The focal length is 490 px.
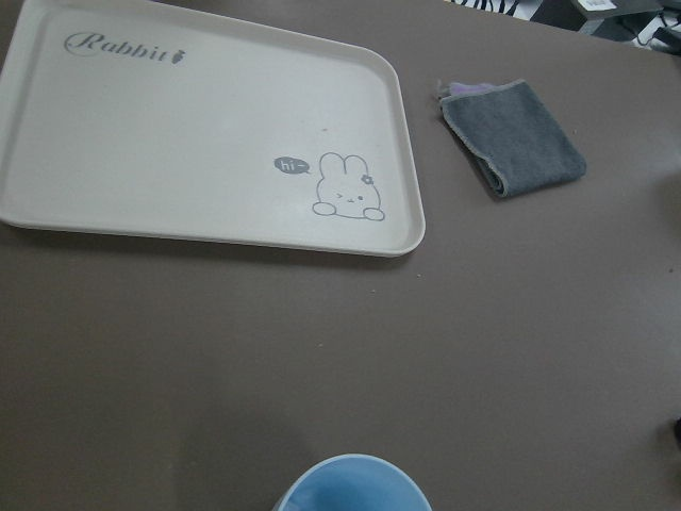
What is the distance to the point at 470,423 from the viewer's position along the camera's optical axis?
1.119 ft

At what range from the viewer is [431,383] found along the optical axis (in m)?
0.34

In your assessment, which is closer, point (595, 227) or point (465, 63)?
point (595, 227)

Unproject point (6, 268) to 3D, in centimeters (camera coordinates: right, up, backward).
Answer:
(-19.8, -0.6, -29.2)

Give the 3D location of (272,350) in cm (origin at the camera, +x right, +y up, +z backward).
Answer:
(-4.4, -6.0, -32.1)

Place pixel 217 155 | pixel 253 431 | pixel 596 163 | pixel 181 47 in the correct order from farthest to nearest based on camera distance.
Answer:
pixel 596 163 → pixel 181 47 → pixel 217 155 → pixel 253 431

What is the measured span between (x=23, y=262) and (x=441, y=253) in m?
0.29

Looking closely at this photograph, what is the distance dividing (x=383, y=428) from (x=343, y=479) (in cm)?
8.2

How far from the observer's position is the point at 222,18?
1.416ft

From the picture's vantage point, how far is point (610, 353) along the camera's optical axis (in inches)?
16.02

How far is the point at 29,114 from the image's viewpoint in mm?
341

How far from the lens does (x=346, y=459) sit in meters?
0.22

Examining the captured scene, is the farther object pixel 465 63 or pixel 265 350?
pixel 465 63

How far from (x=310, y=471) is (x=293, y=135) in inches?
10.75

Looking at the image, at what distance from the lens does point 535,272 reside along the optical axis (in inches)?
16.64

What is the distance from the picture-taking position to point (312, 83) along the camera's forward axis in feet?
1.45

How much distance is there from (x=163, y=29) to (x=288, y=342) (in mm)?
287

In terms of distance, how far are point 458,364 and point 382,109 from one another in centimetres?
23.9

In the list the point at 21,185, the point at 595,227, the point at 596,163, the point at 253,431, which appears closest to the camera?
the point at 253,431

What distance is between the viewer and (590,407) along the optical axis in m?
0.38

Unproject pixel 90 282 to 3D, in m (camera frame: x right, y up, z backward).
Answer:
(-0.154, -0.015, -0.304)

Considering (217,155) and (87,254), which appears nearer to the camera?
(87,254)

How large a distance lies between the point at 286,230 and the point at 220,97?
13.0cm
